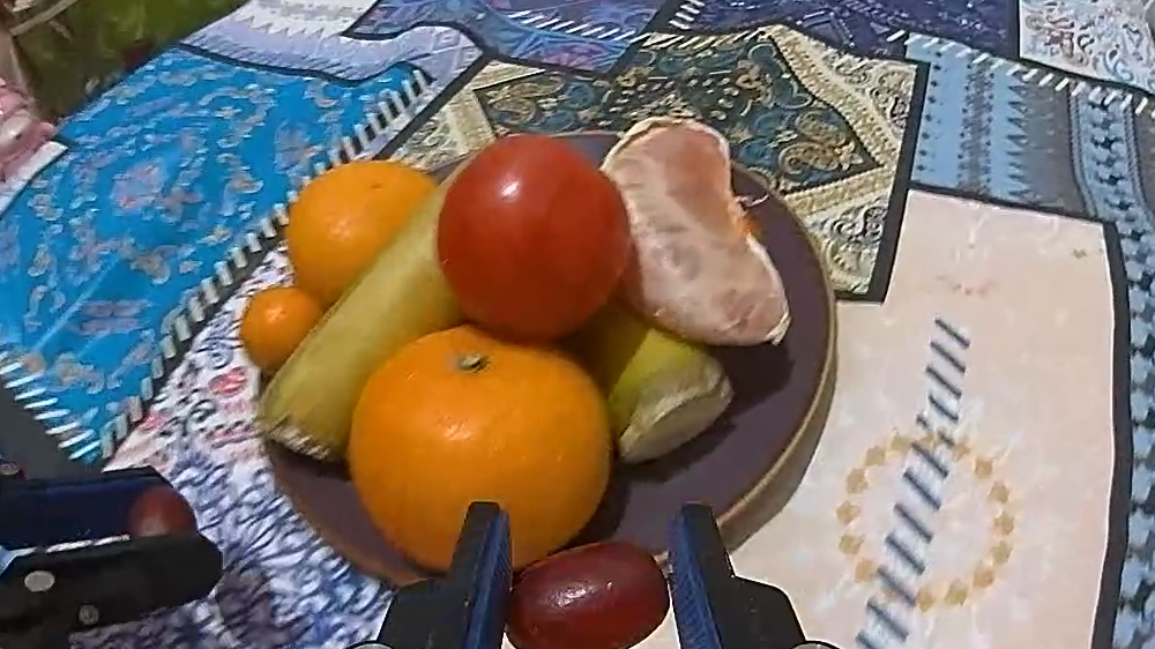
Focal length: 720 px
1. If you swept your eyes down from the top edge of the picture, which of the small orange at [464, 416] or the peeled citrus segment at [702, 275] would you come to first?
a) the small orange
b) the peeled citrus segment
b) the peeled citrus segment
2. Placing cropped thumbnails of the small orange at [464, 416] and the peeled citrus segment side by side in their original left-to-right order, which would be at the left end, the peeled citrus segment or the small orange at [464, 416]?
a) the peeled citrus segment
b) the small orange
b) the small orange
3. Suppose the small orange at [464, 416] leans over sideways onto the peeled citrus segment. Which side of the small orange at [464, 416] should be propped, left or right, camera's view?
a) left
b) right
b) right
